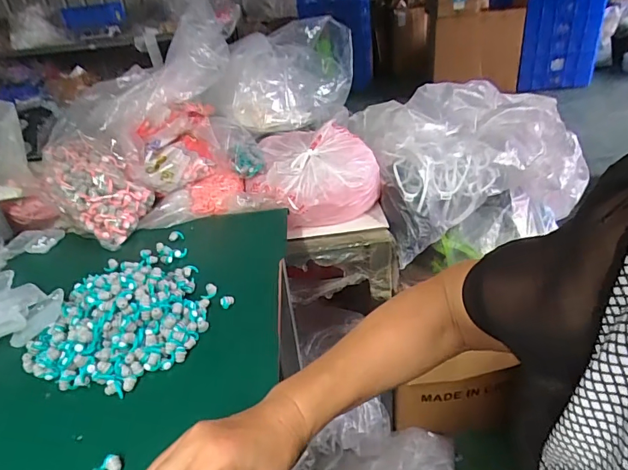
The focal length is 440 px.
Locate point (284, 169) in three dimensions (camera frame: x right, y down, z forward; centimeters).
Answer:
(-5.2, -11.4, 76.2)

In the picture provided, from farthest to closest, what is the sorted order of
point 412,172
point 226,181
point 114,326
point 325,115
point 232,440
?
point 325,115
point 412,172
point 226,181
point 114,326
point 232,440

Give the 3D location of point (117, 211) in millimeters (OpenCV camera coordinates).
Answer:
(-299, -35, 662)

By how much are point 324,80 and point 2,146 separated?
2.200ft

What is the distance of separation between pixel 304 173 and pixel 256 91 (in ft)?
1.001

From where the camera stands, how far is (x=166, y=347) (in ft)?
1.445

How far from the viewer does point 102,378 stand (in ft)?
1.382

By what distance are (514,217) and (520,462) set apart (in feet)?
1.975

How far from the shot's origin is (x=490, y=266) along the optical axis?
363 millimetres

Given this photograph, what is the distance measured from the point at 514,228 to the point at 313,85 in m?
0.580

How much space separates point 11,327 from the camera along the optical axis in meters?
0.482

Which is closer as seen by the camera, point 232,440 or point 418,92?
point 232,440

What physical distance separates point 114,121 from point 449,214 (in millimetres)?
602

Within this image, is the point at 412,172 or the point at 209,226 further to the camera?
the point at 412,172

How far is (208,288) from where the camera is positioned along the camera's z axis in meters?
0.523

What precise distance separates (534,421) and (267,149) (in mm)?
901

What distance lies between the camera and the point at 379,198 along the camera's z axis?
837mm

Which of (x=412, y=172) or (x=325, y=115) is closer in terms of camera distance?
(x=412, y=172)

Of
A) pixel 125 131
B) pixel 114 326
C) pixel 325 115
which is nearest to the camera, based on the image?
pixel 114 326

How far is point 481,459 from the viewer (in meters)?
1.056

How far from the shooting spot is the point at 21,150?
719 mm

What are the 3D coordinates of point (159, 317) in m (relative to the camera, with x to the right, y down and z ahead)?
(-0.161, 0.087, 0.456)

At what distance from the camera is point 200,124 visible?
0.747m
